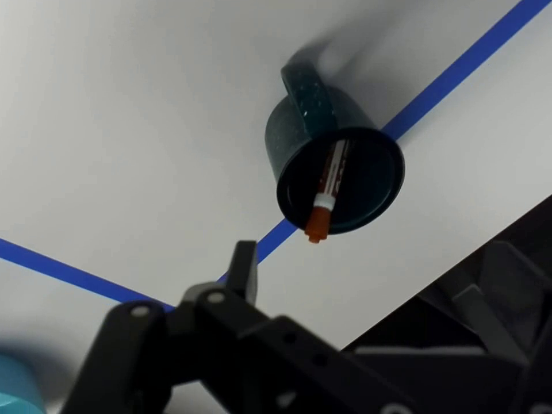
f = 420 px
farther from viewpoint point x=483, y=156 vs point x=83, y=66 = Point x=483, y=156.
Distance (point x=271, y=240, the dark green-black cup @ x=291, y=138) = 18 centimetres.
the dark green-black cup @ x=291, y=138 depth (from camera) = 32 centimetres.
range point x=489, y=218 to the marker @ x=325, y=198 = 29 centimetres.
